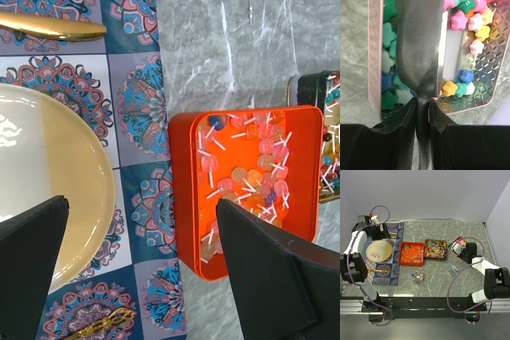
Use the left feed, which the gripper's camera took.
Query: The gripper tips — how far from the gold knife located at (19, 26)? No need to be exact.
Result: That's about 20 cm.
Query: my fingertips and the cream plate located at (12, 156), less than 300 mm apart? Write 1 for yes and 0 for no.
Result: 1
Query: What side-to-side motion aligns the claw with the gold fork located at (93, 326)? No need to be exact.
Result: 6 cm left, roughly.
